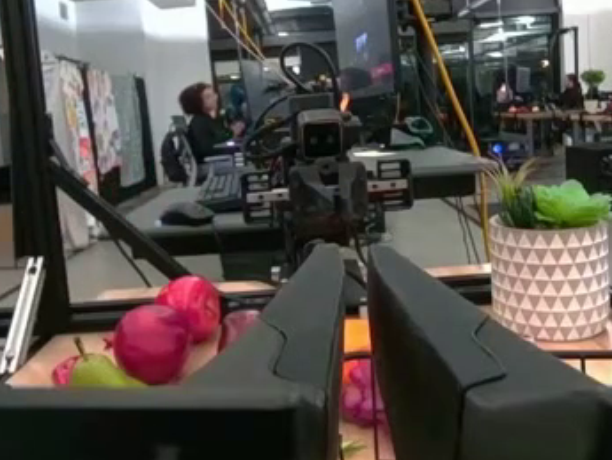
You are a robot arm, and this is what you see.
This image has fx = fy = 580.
Q: How much more must the gripper move forward for its fingers to be level with the green pear at (94,373)? Give it in cm.
A: 26.5
Q: Work out whether, in its camera frame, the gripper shifts up or down to point straight at the green pear at (94,373).
A: down
Q: Sideways adjustment for the green pear at (94,373)? Give it in cm. Positive means right.
A: -17.6
